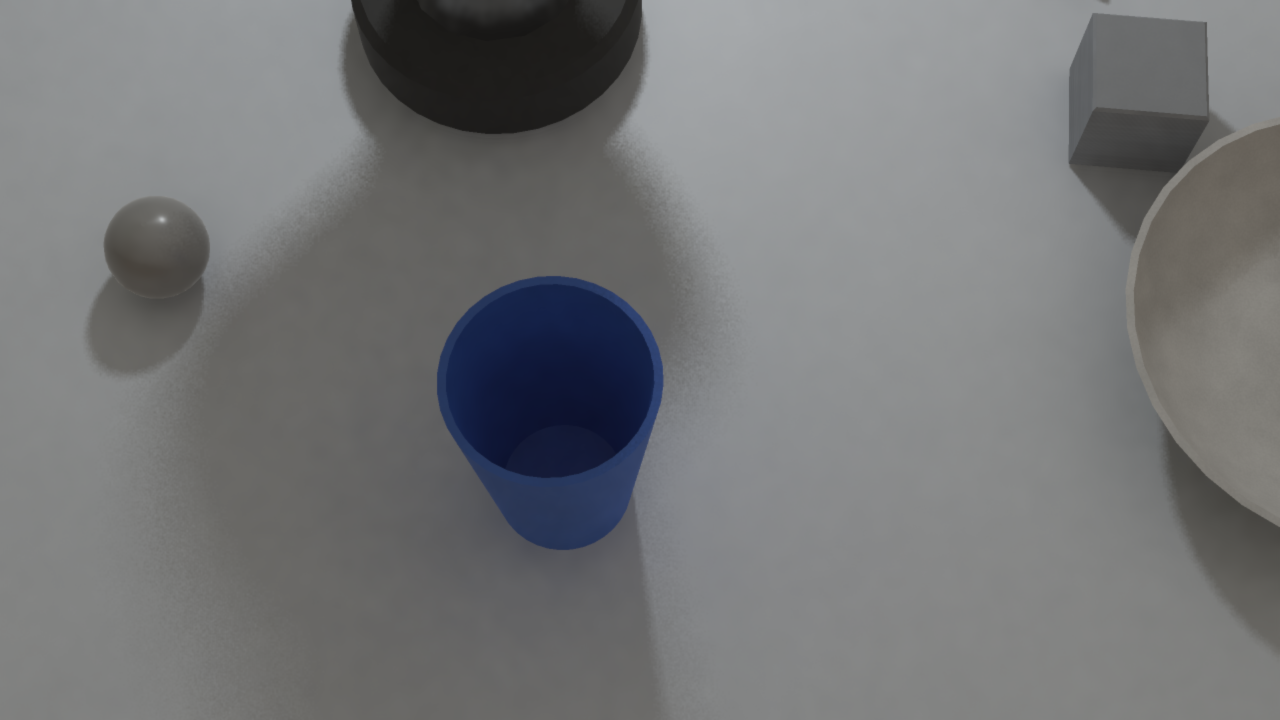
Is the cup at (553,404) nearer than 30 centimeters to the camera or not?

nope

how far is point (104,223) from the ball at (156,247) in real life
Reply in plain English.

Roughly 5.8 centimeters.

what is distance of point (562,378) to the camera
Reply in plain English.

Looks like 64.6 centimeters.

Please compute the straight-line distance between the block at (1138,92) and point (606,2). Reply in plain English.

My estimate is 21.1 centimeters.

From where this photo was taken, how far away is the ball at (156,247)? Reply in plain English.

It's roughly 67.2 centimeters from the lens.

